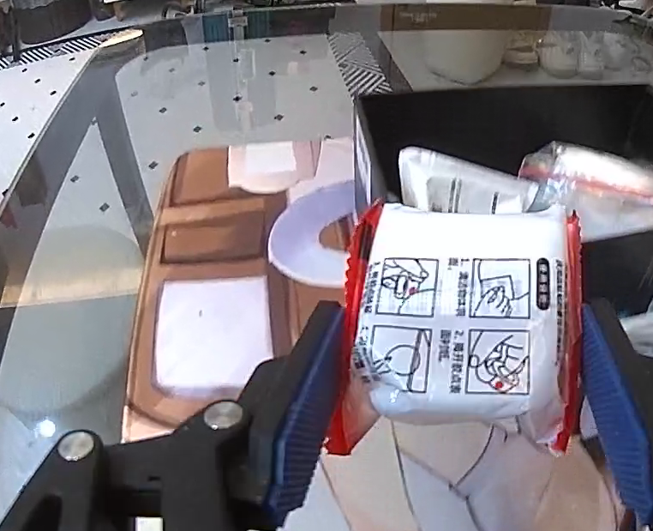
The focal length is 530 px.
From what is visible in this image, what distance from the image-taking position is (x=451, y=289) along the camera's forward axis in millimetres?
109

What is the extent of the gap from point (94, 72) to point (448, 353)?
0.484 metres

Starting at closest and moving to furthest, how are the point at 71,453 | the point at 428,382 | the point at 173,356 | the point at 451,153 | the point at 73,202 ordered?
1. the point at 71,453
2. the point at 428,382
3. the point at 173,356
4. the point at 451,153
5. the point at 73,202

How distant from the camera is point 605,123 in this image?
0.267 meters

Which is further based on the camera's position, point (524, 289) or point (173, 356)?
point (173, 356)

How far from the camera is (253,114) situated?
38.9 centimetres

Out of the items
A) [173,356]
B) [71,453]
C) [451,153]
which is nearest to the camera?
[71,453]

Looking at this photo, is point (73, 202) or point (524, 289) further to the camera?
point (73, 202)

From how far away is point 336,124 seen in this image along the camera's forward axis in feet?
1.220

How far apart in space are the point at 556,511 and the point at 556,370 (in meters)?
0.111

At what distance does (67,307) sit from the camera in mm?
261

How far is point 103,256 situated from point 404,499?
0.675 ft

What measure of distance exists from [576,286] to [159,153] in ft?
1.035

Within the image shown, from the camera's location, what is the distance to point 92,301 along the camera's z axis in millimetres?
263

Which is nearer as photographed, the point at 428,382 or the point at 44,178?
the point at 428,382

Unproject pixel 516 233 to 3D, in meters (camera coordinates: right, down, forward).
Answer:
(0.042, -0.007, 0.111)

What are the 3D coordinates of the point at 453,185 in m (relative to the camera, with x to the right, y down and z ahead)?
(0.055, -0.034, 0.221)

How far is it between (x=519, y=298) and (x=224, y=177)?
0.830 ft

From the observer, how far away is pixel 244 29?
512 mm

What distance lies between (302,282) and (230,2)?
1768mm

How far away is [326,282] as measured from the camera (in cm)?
26.2

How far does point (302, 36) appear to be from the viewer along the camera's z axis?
0.490 m

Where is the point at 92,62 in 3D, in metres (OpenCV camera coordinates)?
(-0.253, -0.190, 0.478)
